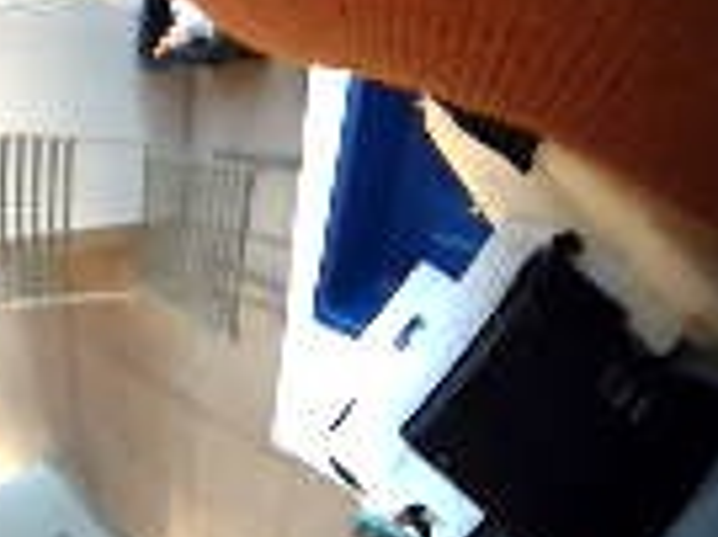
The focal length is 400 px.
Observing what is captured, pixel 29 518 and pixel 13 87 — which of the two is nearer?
pixel 13 87

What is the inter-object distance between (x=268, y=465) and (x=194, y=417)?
1.491 feet

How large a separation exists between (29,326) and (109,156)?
251.3cm

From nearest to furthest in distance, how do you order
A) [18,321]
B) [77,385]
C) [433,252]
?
[433,252]
[77,385]
[18,321]

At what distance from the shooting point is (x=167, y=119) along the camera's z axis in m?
1.31

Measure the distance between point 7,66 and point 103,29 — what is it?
361mm

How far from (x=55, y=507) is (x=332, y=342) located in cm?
405.4

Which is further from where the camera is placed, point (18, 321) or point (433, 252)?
point (18, 321)

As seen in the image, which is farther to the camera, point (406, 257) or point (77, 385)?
point (77, 385)

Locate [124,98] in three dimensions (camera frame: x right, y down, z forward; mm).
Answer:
(-765, -590, 1136)

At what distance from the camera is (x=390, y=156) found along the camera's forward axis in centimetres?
34.1

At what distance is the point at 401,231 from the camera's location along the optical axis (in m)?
0.37

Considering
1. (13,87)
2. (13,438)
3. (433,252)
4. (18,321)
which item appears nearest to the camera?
(433,252)

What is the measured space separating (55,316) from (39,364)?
0.73 meters

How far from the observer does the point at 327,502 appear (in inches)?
58.19

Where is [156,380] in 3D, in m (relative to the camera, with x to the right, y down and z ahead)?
(-1.010, 0.590, 1.842)

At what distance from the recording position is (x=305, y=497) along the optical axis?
5.005 ft

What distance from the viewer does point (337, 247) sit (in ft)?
1.00

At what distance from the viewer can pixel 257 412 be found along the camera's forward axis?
1557 mm

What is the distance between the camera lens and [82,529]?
2.53 meters

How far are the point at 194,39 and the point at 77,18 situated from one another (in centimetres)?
39.5

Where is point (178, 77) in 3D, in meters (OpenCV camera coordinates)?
(-0.651, -0.736, 1.317)

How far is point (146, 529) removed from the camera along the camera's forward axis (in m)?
2.24
